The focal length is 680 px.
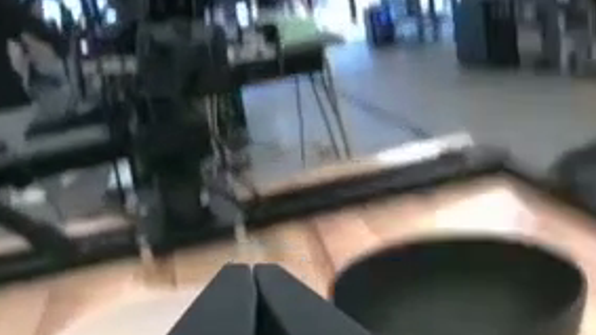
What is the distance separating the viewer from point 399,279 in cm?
49.2

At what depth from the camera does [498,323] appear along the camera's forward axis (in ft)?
1.56

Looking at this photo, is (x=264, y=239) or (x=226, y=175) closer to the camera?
(x=264, y=239)

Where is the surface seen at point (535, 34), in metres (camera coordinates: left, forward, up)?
(-1.557, 4.844, 0.885)

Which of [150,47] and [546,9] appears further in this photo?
[546,9]

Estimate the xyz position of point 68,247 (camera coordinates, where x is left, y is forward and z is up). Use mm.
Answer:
(260, 743, -90)

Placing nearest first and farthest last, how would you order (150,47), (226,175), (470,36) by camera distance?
(150,47) → (226,175) → (470,36)

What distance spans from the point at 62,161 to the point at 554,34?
419.3cm

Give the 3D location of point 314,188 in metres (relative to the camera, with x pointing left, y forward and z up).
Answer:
(-0.017, 0.838, -0.025)

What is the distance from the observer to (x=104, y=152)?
115.7 centimetres

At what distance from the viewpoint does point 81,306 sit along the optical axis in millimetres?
651

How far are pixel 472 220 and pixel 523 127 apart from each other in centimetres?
313.3

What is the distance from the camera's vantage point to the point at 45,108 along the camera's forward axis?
1.35 metres

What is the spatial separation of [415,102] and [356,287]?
4115mm

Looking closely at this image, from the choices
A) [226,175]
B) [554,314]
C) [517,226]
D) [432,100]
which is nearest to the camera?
[554,314]

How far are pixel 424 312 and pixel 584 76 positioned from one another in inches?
171.58

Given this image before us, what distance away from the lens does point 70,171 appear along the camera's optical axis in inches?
45.56

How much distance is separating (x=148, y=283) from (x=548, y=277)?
15.17 inches

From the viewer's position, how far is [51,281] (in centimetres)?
72.6

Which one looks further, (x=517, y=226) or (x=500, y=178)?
(x=500, y=178)

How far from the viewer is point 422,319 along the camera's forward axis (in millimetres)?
485

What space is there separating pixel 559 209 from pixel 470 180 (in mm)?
127

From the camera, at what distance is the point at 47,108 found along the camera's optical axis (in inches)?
52.91
